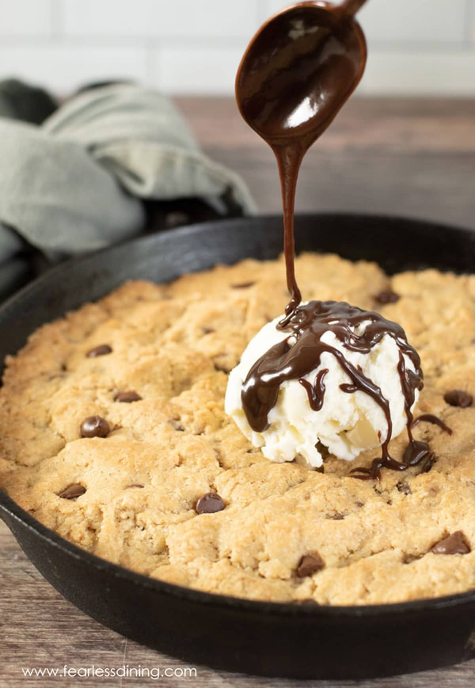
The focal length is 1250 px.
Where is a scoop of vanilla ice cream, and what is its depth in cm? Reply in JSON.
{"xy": [337, 407], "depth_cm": 41.4}
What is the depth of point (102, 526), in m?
0.399
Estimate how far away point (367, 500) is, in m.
0.407
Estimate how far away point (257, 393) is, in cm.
41.6
